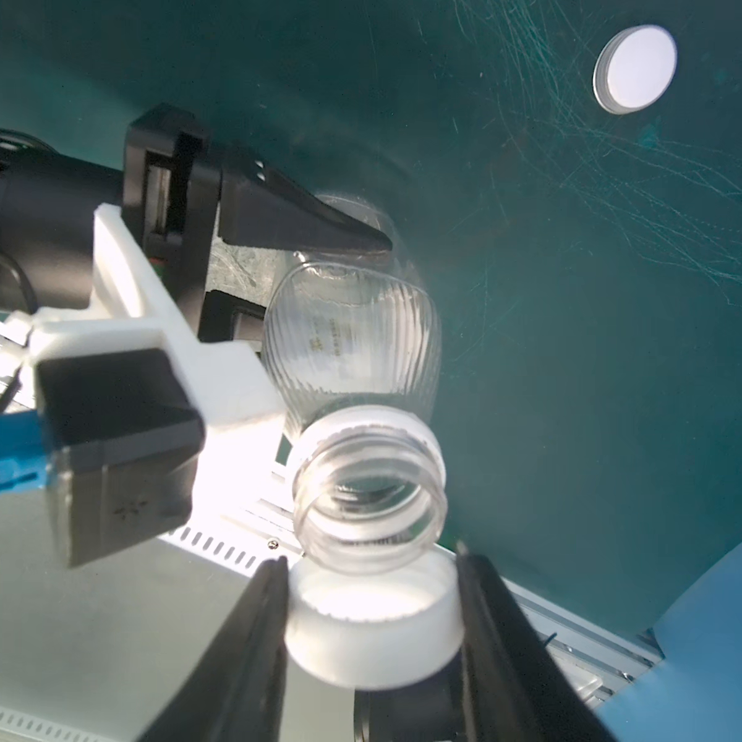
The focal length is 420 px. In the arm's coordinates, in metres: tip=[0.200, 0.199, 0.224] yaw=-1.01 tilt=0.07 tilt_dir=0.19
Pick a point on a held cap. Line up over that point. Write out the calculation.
Held cap: pixel (371, 632)
Going straight down, the gripper lands at: (361, 296)
Error right in the picture ≈ -0.004 m
Error up in the picture ≈ 0.009 m (measured in the arm's xy plane; from this camera angle, the point appears below the landing spot)
Picture right, in the arm's axes = (cos(yaw), sin(yaw)) = (cos(-1.01), sin(-1.01)) = (0.532, -0.847)
Picture up, in the arm's axes = (-sin(yaw), cos(yaw)) = (0.847, 0.532)
Move = error right × picture right + error up × picture up = -0.004 × (0.532, -0.847) + 0.009 × (0.847, 0.532) = (0.005, 0.008) m
Goal = tip + move = (0.200, 0.199) + (0.005, 0.008) = (0.205, 0.207) m
Distance to move = √(0.005² + 0.008²) = 0.009 m
Lined up before moving (within 0.02 m)? 0.009 < 0.02, so yes
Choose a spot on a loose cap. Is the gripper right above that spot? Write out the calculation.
Loose cap: pixel (636, 67)
Going straight down, the gripper lands at: (361, 296)
Error right in the picture ≈ 0.156 m
Error up in the picture ≈ 0.130 m
Picture right, in the arm's axes = (cos(yaw), sin(yaw)) = (cos(-1.01), sin(-1.01)) = (0.532, -0.847)
Picture up, in the arm's axes = (-sin(yaw), cos(yaw)) = (0.847, 0.532)
Move = error right × picture right + error up × picture up = 0.156 × (0.532, -0.847) + 0.130 × (0.847, 0.532) = (0.193, -0.063) m
Goal = tip + move = (0.200, 0.199) + (0.193, -0.063) = (0.393, 0.136) m
Distance to move = √(0.193² + (-0.063)²) = 0.203 m
Lined up (within 0.02 m)? 0.203 ≥ 0.02, so no
